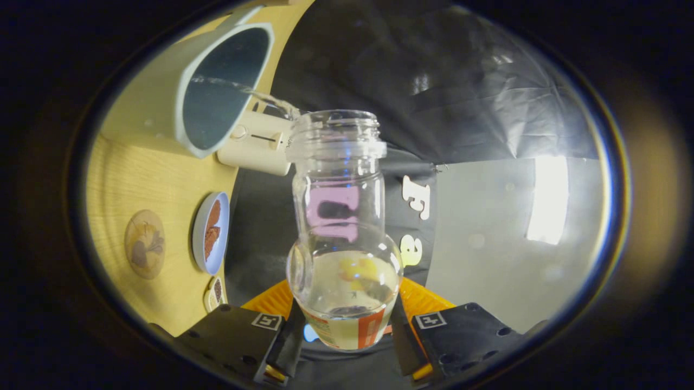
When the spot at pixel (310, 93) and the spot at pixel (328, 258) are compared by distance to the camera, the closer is the spot at pixel (328, 258).
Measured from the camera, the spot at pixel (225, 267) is 0.582 m away.
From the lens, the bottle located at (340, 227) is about 0.080 m away.
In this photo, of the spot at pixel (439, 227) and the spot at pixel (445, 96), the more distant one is the spot at pixel (439, 227).
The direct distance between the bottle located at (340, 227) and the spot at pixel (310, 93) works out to 0.944 m.
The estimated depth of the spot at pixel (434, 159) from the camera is 1.439 m.
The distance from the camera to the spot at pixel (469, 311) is 0.059 m.
